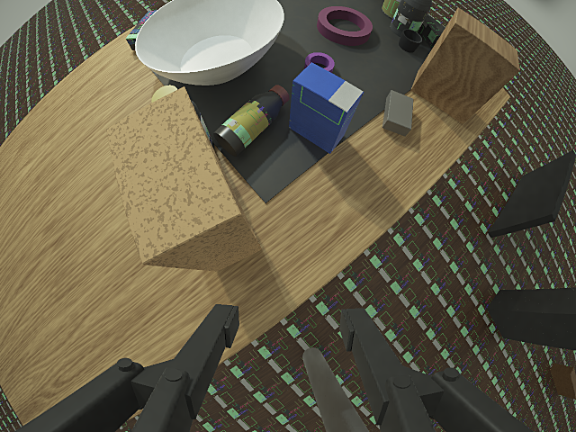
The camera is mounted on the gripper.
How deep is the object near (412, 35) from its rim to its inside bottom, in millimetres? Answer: around 30 millimetres
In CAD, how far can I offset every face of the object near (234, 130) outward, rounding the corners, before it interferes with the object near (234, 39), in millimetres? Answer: around 43 millimetres
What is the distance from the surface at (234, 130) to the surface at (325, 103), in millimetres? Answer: around 120 millimetres
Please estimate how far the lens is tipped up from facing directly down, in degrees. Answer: around 13°
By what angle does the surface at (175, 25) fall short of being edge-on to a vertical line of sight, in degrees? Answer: around 31°
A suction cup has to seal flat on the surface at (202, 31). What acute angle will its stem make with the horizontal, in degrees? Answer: around 38°
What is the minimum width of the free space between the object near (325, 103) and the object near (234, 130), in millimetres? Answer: around 18 millimetres
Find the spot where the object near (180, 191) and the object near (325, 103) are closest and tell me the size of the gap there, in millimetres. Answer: around 116 millimetres
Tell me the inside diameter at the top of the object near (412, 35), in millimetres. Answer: around 38 millimetres
